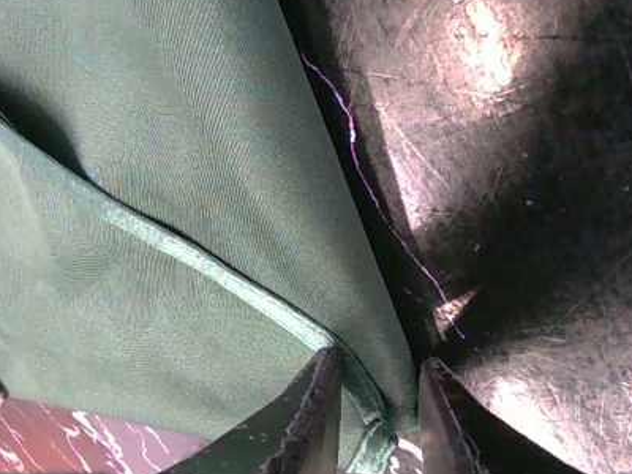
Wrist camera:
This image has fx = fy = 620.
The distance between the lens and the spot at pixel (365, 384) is 15.0 centimetres.
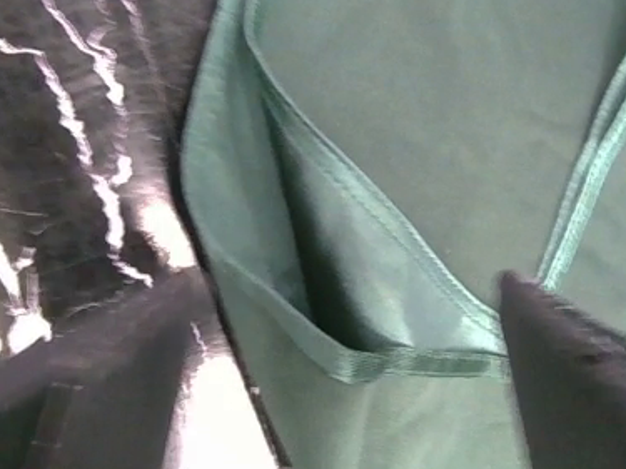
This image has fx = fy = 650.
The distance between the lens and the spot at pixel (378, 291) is 19.9 centimetres.
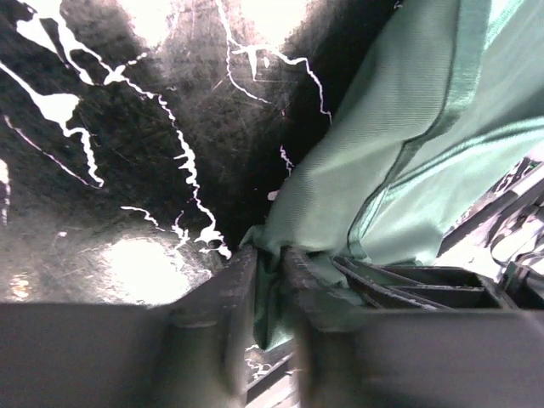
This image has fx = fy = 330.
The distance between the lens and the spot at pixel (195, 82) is 9.1 centimetres.
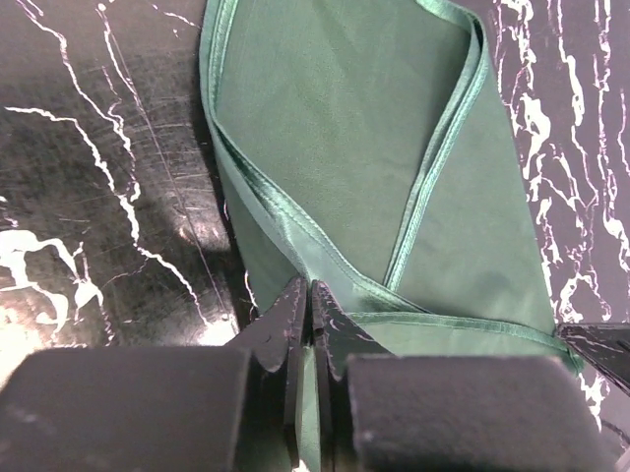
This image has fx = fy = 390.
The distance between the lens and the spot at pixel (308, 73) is 19.0 centimetres.
